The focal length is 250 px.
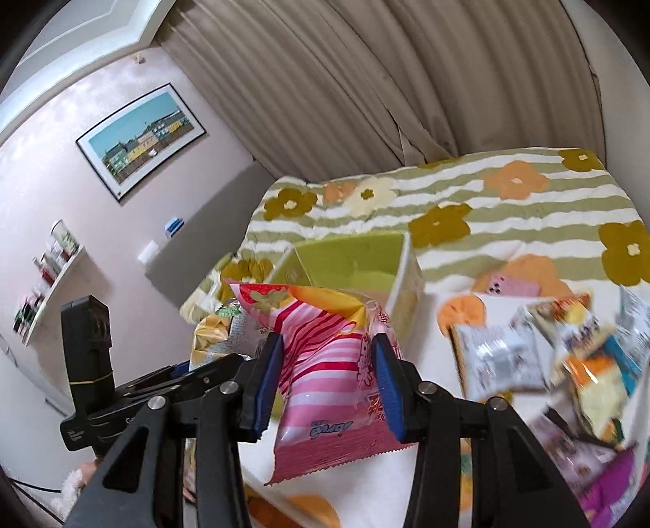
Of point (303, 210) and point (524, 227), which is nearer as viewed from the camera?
point (524, 227)

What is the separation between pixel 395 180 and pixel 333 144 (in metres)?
0.544

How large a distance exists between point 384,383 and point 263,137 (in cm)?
172.1

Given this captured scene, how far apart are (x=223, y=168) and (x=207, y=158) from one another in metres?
0.128

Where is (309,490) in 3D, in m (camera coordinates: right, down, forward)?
(-0.023, 0.297, 0.254)

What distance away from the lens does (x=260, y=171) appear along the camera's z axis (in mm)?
1562

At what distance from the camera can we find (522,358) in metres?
0.202

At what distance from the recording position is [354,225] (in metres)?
1.015

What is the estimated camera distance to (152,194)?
1090 mm

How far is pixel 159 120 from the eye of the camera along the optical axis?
1049 mm

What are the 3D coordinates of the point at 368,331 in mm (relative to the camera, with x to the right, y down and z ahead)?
(20, 26, 118)

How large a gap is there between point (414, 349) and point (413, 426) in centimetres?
30.4

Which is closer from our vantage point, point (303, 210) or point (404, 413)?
point (404, 413)

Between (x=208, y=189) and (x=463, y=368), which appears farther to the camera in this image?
(x=208, y=189)

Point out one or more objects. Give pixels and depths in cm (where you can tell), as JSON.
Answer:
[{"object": "floral striped bedspread", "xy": [508, 219], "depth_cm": 59.7}, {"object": "wall shelf", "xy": [56, 292]}, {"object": "chip bag", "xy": [215, 337]}, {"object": "green box", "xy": [349, 264], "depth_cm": 46.1}, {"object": "pink striped snack bag", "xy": [325, 366], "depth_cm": 10.6}]

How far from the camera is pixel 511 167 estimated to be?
2.323ft

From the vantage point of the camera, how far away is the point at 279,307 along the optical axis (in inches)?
5.05

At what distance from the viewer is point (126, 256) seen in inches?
38.74
